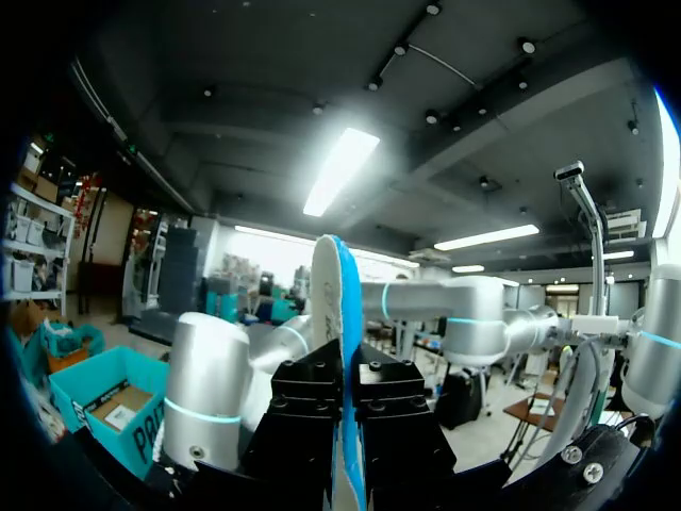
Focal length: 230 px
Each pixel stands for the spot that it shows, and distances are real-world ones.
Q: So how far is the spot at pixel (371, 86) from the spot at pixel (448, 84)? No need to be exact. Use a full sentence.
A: The straight-line distance between the spot at pixel (371, 86) and the spot at pixel (448, 84) is 0.7 meters.
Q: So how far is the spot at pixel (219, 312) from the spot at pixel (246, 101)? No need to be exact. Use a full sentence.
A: The straight-line distance between the spot at pixel (219, 312) and the spot at pixel (246, 101) is 2.4 meters.
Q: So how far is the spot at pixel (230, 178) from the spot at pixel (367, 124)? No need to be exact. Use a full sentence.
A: The straight-line distance between the spot at pixel (230, 178) and the spot at pixel (367, 124) is 2.9 meters.
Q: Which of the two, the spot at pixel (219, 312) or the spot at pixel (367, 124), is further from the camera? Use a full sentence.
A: When the spot at pixel (219, 312) and the spot at pixel (367, 124) are compared by camera distance, the farther is the spot at pixel (367, 124).
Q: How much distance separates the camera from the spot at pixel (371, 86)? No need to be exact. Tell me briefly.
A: The spot at pixel (371, 86) sits 1.6 meters from the camera.
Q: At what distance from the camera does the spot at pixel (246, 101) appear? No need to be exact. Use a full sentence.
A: The camera sees the spot at pixel (246, 101) at a depth of 2.0 meters.
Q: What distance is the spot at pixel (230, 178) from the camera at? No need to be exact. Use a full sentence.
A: From the viewpoint of this photo, the spot at pixel (230, 178) is 3.7 meters away.
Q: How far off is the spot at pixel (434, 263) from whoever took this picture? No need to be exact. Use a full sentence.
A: Measured from the camera, the spot at pixel (434, 263) is 5.6 meters away.
